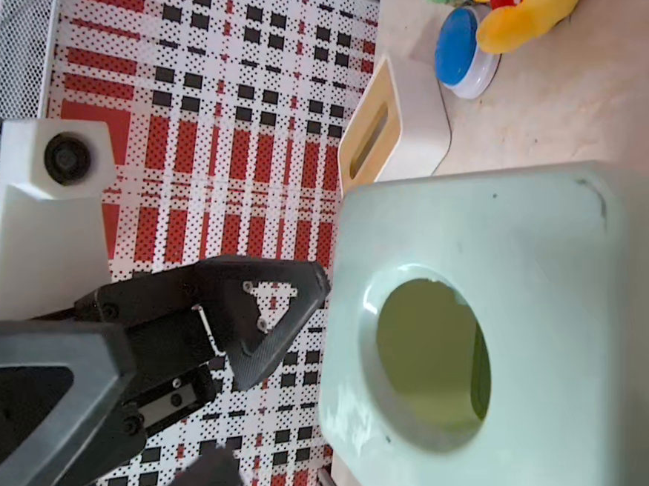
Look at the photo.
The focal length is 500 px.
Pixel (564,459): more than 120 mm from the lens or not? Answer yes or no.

no

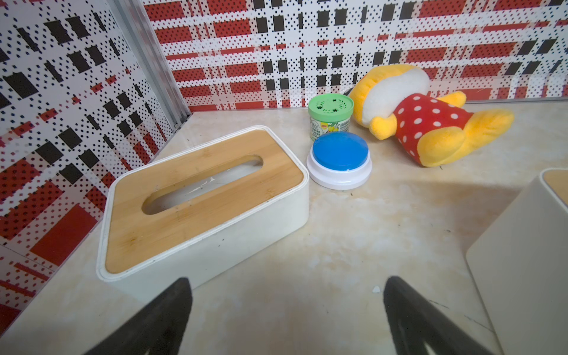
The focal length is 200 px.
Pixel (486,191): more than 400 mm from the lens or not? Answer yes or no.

no

